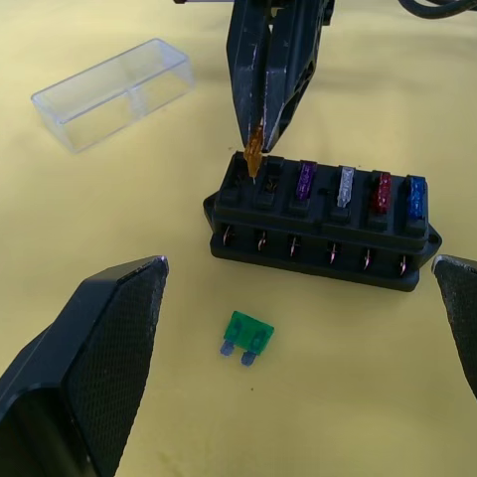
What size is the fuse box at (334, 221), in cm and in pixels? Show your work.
True size ≈ 11.8 cm
Edge pixels: (203, 203), (440, 237)
Size in pixels = √((440 − 203)² + (237 − 203)²) = 239 px
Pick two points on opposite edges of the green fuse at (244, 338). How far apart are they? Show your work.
True size ≈ 1.8 cm
Edge pixels: (226, 331), (265, 348)
Size in pixels = √((265 − 226)² + (348 − 331)²) = 43 px
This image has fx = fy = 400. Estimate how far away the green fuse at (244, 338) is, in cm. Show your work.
Depth = focal length × true size ÷ size in pixels = 400 × 1.8 ÷ 43 = 16.7 cm
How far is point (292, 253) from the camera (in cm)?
18.4
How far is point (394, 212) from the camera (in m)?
0.176
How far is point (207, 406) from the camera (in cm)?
15.0
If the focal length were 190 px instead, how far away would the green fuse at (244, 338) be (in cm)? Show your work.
Depth = focal length × true size ÷ size in pixels = 190 × 1.8 ÷ 43 = 8.0 cm
